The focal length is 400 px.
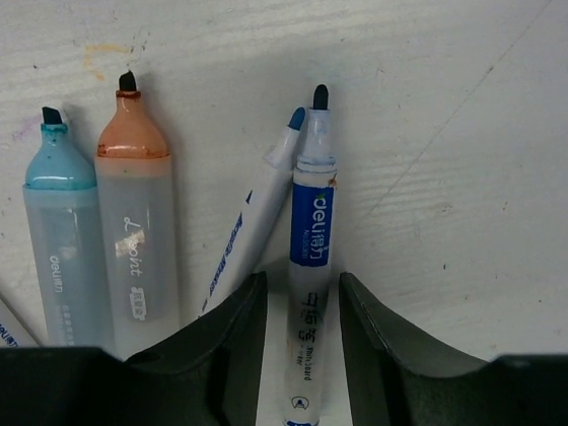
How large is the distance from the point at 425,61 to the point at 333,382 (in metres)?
0.131

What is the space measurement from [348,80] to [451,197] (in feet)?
0.185

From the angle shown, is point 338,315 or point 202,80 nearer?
point 202,80

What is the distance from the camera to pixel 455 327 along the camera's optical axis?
160 millimetres

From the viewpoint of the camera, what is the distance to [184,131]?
0.136 metres

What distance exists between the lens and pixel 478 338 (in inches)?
6.34

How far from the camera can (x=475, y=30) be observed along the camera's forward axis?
124 millimetres

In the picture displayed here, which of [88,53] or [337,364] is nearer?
[88,53]

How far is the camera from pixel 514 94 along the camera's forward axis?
13.0cm

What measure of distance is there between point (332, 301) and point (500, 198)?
2.92 inches

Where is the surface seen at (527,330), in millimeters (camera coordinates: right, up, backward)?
(102, -49, -160)

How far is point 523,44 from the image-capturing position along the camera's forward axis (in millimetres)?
125

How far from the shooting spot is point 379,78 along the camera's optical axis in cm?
12.9

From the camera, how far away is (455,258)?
5.90 inches

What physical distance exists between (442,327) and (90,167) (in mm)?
144

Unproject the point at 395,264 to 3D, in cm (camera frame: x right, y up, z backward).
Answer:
(4.2, -2.0, -15.1)

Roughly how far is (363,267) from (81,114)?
11.2 cm

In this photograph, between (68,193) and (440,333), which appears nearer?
(68,193)

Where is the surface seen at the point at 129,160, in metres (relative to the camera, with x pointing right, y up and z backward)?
(-0.048, 0.016, -0.127)

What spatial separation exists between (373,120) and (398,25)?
0.030 meters

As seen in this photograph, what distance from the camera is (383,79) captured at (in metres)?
0.129
